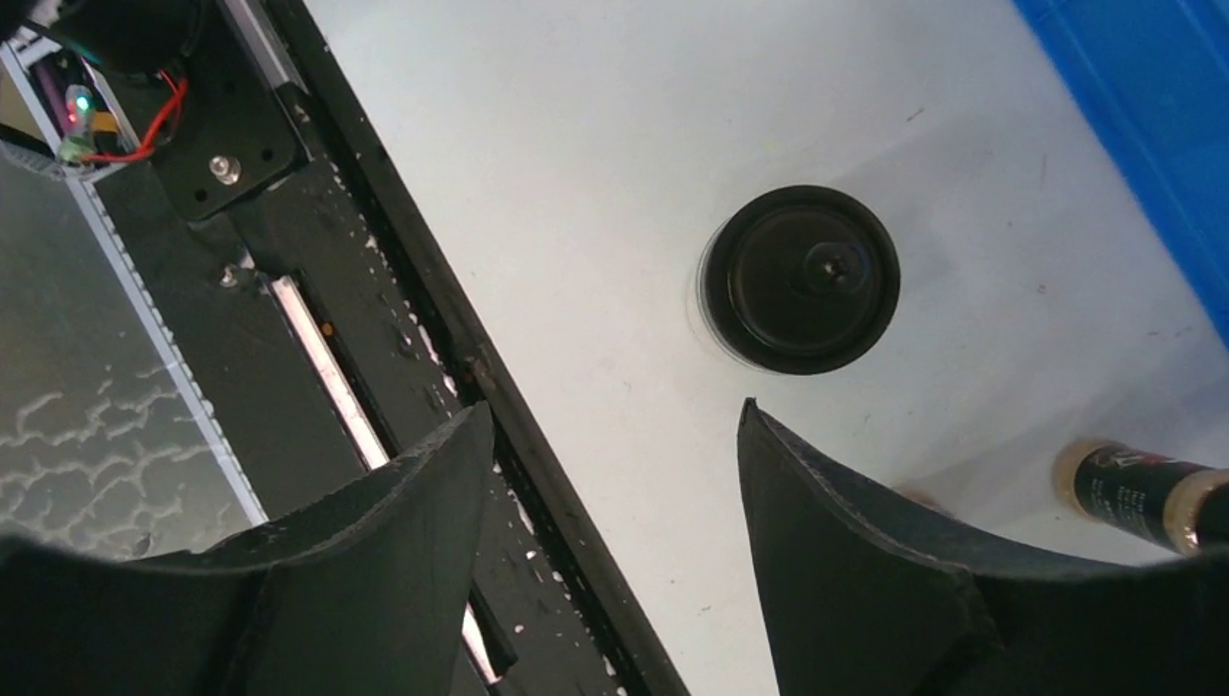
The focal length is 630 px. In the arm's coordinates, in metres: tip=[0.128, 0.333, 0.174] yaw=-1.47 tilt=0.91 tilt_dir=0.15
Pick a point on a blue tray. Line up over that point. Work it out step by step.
Blue tray: pixel (1136, 51)
Spot straight below the gripper: (637, 385)
Gap right in the image: about 0.209 m
Gap up in the image: about 0.141 m
Image right, in the arm's axes = (cos(yaw), sin(yaw)) = (cos(-1.47), sin(-1.47)) = (0.101, -0.995)
Image up, in the arm's axes = (-sin(yaw), cos(yaw)) = (0.995, 0.101)
Move = gap right * image right + gap up * image up = 0.209 * (0.101, -0.995) + 0.141 * (0.995, 0.101) = (0.161, -0.194) m
Target = tip + move = (0.128, 0.333) + (0.161, -0.194) = (0.289, 0.139) m
Distance to move = sqrt(0.161^2 + (-0.194)^2) = 0.252 m
Lined up already (within 0.02 m)? 0.252 >= 0.02, so no
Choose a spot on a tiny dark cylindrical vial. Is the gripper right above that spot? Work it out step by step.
Tiny dark cylindrical vial: pixel (1158, 496)
Spot straight below the gripper: (637, 385)
Gap right in the image: about 0.204 m
Gap up in the image: about -0.040 m
Image right, in the arm's axes = (cos(yaw), sin(yaw)) = (cos(-1.47), sin(-1.47)) = (0.101, -0.995)
Image up, in the arm's axes = (-sin(yaw), cos(yaw)) = (0.995, 0.101)
Move = gap right * image right + gap up * image up = 0.204 * (0.101, -0.995) + (-0.040) * (0.995, 0.101) = (-0.019, -0.207) m
Target = tip + move = (0.128, 0.333) + (-0.019, -0.207) = (0.109, 0.126) m
Distance to move = sqrt((-0.019)^2 + (-0.207)^2) = 0.208 m
Lined up (within 0.02 m)? 0.208 >= 0.02, so no
